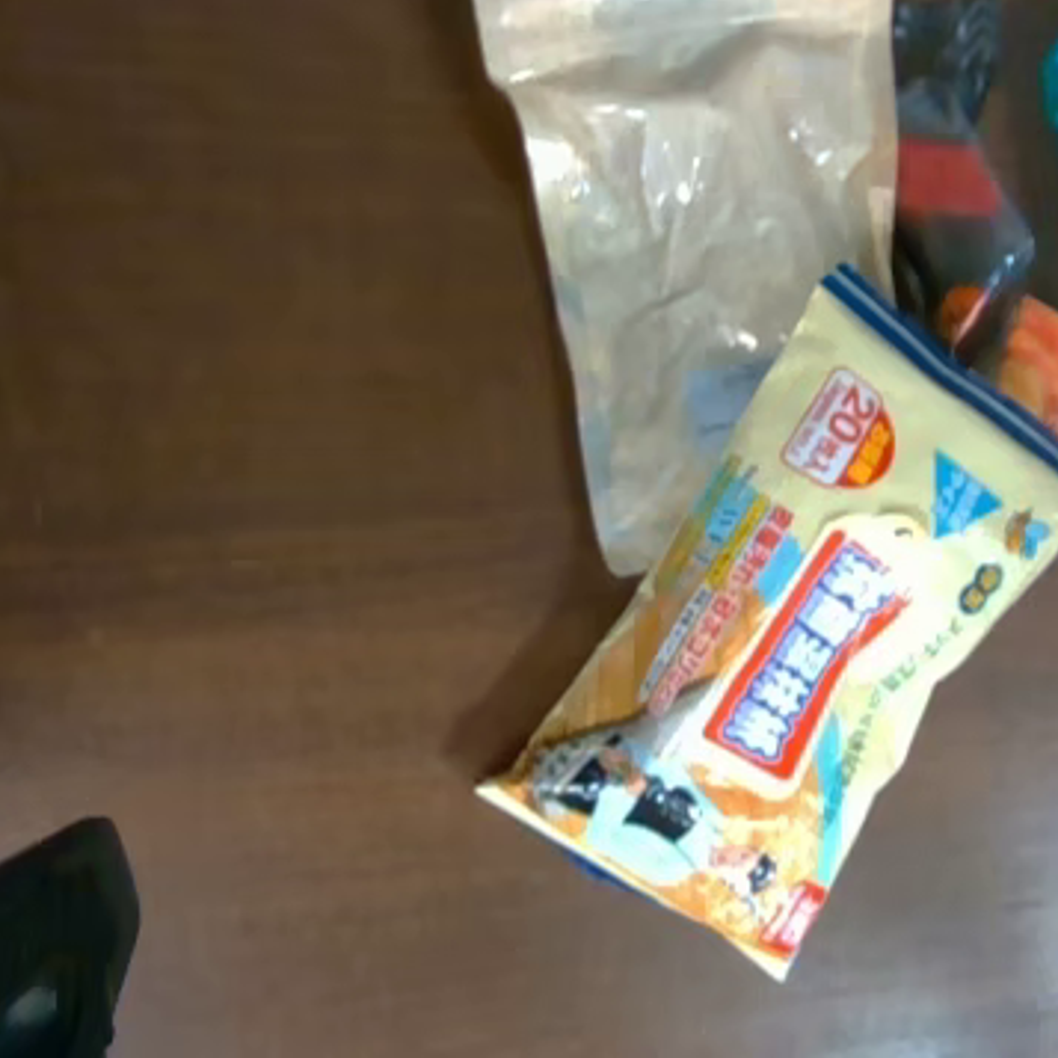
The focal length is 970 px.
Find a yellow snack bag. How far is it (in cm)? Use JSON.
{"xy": [896, 499], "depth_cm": 32.8}
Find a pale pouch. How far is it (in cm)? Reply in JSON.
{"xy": [700, 96], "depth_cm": 34.7}
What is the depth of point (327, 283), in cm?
35.0
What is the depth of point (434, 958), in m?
0.344
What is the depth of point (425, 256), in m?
0.357
